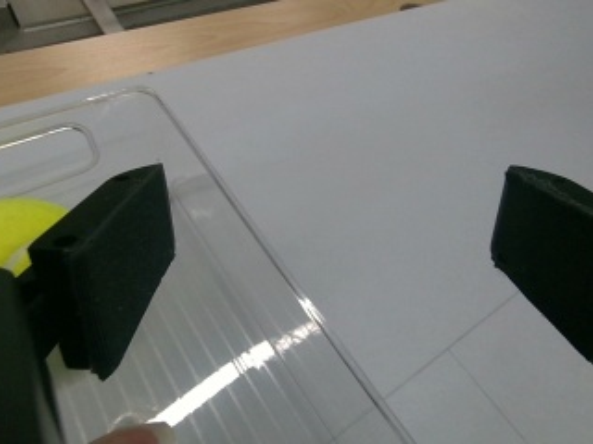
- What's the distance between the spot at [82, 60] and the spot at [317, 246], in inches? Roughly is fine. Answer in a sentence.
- The straight-line distance between the spot at [82, 60] and the spot at [317, 246] is 11 inches.
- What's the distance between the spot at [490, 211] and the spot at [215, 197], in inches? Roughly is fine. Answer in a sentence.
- The straight-line distance between the spot at [490, 211] and the spot at [215, 197] is 8 inches.
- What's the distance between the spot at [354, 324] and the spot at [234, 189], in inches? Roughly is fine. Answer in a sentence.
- The straight-line distance between the spot at [354, 324] and the spot at [234, 189] is 5 inches.
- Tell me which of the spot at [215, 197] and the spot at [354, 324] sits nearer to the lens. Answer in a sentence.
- In the comparison between the spot at [215, 197] and the spot at [354, 324], the closer to the camera is the spot at [354, 324].
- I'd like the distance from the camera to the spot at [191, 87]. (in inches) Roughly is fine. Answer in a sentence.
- In this image, the depth of the spot at [191, 87] is roughly 13 inches.
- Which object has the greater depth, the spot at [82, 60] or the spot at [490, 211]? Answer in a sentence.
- In this photo, of the spot at [82, 60] and the spot at [490, 211], the more distant one is the spot at [82, 60].
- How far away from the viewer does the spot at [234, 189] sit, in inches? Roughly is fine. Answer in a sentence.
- The scene depth at the spot at [234, 189] is 11 inches.
